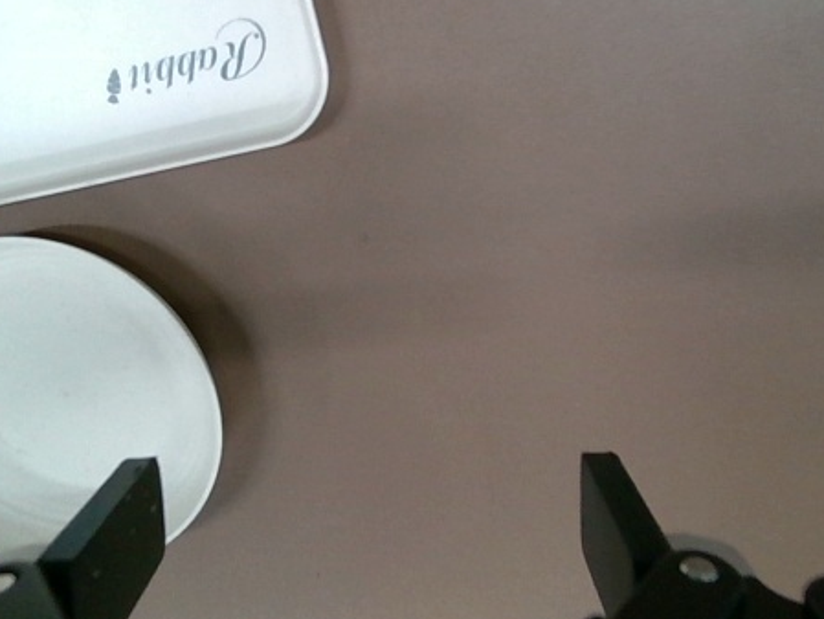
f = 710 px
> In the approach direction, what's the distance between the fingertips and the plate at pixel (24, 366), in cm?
23.2 centimeters
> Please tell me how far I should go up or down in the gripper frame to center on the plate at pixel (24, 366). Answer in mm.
57 millimeters down
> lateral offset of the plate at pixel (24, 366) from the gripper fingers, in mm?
210 millimeters left
